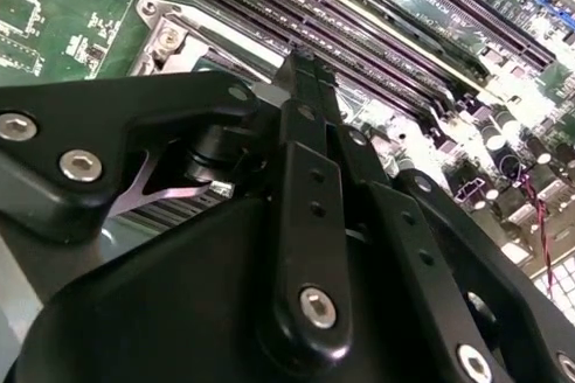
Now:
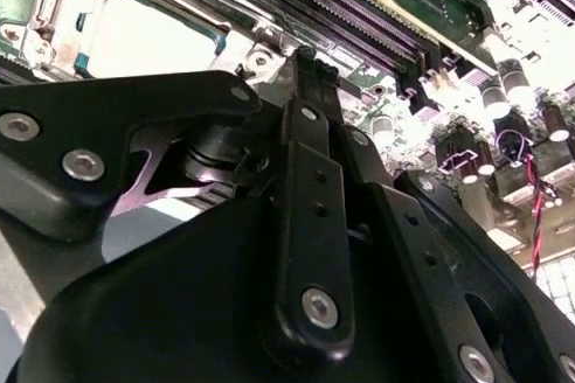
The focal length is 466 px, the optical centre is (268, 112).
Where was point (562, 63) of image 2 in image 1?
[536, 103]
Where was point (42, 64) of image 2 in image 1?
hidden
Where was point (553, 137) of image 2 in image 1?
[540, 160]
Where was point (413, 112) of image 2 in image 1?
[437, 147]
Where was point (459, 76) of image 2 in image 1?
[471, 113]
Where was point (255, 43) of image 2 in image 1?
hidden
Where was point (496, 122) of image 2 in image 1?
[494, 153]
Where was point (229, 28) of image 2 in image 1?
hidden
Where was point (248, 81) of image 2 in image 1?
hidden
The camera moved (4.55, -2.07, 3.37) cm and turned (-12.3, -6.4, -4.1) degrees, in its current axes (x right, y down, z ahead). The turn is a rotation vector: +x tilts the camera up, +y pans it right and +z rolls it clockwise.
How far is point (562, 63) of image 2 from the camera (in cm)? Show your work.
Same point in image 1: (536, 103)
Lens distortion: small
Corrected for the turn = (536, 103) rotated by (12.3, 6.4, 4.1) degrees = (622, 20)
Disparity in x = 622 - 562 = 60 px
Pixels from centre = 622 - 268 = 354 px
Depth = (focal length * move right - pixels from centre * move ahead) / disparity = (466 * 4.55 - 354 * 3.37) / 60 = (2120.3 - 1192.98) / 60 = 927.32 / 60 = 15.5 cm
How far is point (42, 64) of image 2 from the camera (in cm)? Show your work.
Same point in image 1: hidden, so can't triangulate
Depth by eye: about 17.8 cm
